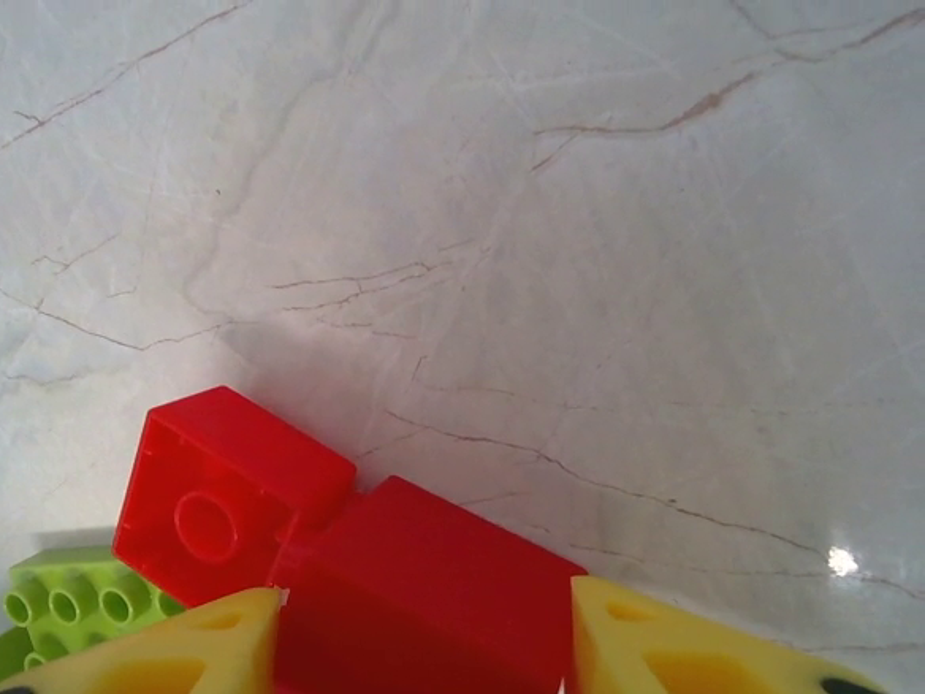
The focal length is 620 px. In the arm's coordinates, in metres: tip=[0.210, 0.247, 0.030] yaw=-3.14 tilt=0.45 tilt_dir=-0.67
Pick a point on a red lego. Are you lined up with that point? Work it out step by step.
Red lego: at (426, 621)
Where the gripper would land: (420, 617)
Error right in the picture ≈ 0.004 m
Error up in the picture ≈ 0.005 m
Picture right, in the arm's axes = (cos(yaw), sin(yaw)) = (cos(-3.14), sin(-3.14)) = (-1.000, -0.002)
Picture up, in the arm's axes = (-sin(yaw), cos(yaw)) = (0.002, -1.000)
Move = error right × picture right + error up × picture up = 0.004 × (-1.000, -0.002) + 0.005 × (0.002, -1.000) = (-0.004, -0.005) m
Goal = tip + move = (0.210, 0.247) + (-0.004, -0.005) = (0.206, 0.242) m
Length of the move = √((-0.004)² + (-0.005)²) = 0.006 m
Lined up (within 0.02 m)? 0.006 < 0.02, so yes
